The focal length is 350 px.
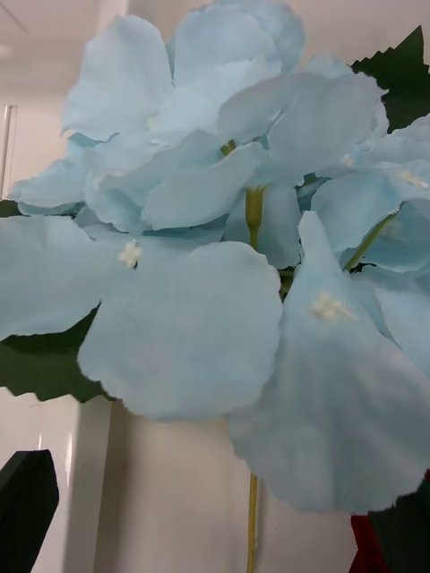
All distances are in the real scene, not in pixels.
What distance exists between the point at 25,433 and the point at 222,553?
114 mm

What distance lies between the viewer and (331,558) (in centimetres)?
15.8

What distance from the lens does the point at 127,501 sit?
175 millimetres

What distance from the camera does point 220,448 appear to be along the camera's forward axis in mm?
167

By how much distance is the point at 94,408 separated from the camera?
0.154 meters

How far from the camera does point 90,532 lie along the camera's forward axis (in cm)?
15.7

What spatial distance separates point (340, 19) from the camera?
0.156m

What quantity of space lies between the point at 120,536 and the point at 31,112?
0.221m

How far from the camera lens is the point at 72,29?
0.160 metres

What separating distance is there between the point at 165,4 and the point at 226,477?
23.2cm

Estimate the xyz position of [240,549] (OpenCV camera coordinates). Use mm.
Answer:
(13, 125, 165)

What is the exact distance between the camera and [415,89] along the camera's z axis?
15.1 centimetres

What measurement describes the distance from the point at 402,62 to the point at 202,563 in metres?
0.249

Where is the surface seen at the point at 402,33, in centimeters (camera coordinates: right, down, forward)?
(8.2, -11.0, 15.1)

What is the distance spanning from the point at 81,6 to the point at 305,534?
252 millimetres

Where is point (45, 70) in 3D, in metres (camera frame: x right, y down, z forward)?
(-0.085, -0.109, 0.175)

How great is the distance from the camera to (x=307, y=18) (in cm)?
15.8
